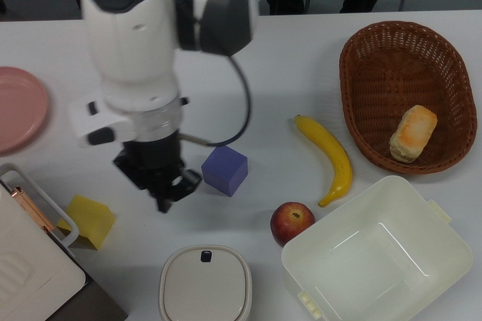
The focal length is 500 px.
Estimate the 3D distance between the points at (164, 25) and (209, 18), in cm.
6.6
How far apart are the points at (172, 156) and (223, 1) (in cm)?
19.8
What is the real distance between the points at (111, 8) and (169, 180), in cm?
26.0
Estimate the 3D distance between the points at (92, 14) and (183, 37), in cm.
12.0
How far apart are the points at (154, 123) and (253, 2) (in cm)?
17.3
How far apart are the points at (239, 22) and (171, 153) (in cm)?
18.0
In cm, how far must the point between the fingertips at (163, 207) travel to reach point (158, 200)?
3.5
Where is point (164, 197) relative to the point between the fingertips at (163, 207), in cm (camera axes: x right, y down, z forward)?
1.0, -1.5, -4.7
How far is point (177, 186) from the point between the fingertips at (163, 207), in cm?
6.1
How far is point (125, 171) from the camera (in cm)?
69.7
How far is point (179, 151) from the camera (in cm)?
64.5
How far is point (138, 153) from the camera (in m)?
0.605
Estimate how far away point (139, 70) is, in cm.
50.0
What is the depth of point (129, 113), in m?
0.543
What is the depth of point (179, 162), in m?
0.653
